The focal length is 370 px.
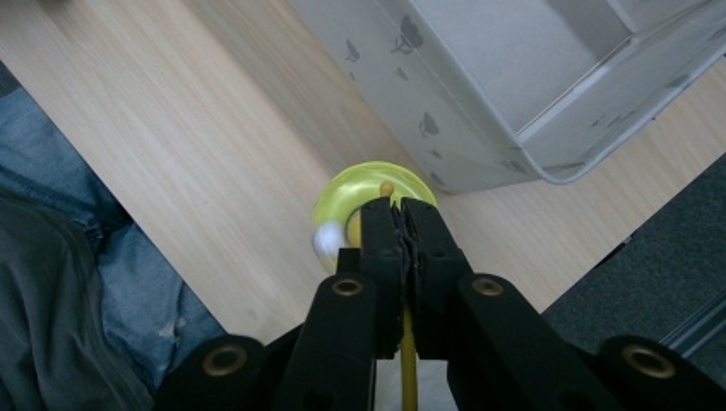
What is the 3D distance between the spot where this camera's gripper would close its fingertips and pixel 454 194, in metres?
0.28

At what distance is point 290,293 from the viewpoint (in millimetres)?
386

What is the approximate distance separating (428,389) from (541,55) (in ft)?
1.21

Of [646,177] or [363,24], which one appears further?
[646,177]

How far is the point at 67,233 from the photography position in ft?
1.28

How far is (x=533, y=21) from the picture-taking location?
0.39 m

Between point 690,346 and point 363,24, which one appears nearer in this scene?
point 363,24

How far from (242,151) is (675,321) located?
1.25 metres

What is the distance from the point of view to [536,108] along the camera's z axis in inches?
15.44

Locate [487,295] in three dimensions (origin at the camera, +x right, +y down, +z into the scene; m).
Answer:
(0.023, 0.017, 0.070)

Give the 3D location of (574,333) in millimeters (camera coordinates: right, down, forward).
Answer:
(592, 357, 1032)

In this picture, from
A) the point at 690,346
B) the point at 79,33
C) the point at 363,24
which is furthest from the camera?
the point at 690,346

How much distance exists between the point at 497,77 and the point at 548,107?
0.06 m

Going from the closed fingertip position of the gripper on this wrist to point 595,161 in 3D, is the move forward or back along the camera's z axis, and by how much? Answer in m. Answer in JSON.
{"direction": "forward", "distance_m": 0.085}

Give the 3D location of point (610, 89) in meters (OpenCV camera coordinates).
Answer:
(0.210, -0.098, 0.313)

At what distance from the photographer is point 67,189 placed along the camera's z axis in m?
0.42

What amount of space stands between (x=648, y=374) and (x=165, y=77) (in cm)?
44.8

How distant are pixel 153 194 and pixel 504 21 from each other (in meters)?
0.41

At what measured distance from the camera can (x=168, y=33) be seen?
0.39m

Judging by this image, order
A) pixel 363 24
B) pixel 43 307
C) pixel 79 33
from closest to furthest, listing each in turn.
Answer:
pixel 363 24 → pixel 43 307 → pixel 79 33

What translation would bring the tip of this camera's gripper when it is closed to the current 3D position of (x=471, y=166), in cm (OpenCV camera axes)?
(7.1, -3.5, 16.1)

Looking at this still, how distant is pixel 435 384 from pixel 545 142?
257 millimetres

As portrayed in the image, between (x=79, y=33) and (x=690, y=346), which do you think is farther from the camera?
(x=690, y=346)

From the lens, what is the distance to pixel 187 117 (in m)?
0.39

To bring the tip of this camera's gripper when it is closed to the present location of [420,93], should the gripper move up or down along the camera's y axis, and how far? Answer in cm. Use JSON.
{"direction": "up", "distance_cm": 8.2}

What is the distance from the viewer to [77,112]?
387 mm

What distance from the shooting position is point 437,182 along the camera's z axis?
37.7cm
